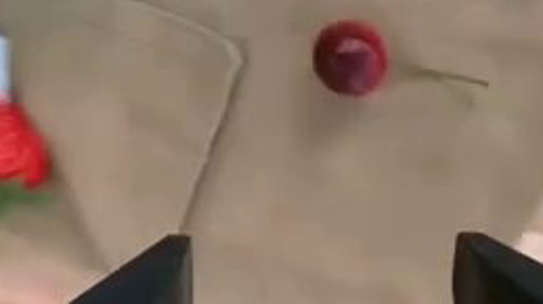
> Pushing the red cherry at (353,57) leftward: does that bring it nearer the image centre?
yes
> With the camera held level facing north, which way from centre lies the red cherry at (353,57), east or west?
east
